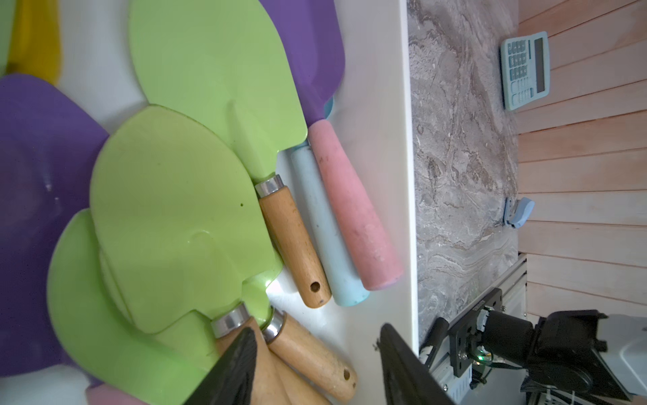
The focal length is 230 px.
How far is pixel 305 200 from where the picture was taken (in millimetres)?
149

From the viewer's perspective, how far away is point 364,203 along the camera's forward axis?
0.429 feet

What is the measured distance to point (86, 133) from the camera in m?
0.093

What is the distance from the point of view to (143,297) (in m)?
0.100

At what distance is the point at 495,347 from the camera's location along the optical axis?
343 mm

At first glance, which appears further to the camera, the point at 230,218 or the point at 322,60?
the point at 322,60

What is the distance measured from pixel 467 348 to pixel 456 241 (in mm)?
154

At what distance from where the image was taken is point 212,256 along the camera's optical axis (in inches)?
4.75

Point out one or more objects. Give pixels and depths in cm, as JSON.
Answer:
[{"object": "box wall", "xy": [378, 175], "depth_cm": 14.3}, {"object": "wooden handles", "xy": [308, 351], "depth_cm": 15.0}, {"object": "green shovel", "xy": [175, 217], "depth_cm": 11.0}]

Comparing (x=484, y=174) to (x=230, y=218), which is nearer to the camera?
(x=230, y=218)

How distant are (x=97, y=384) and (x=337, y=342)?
0.461ft

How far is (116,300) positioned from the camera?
0.308 ft

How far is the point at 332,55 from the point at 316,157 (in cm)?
6.7

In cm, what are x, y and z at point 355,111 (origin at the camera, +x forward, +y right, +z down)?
(15.2, 2.5, -6.0)

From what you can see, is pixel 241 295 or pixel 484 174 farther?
pixel 484 174

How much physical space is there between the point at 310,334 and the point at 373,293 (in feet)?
0.168

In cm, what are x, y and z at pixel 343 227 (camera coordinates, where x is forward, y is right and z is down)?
(13.6, 1.5, 1.2)

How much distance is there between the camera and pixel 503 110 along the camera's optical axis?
43.8 centimetres
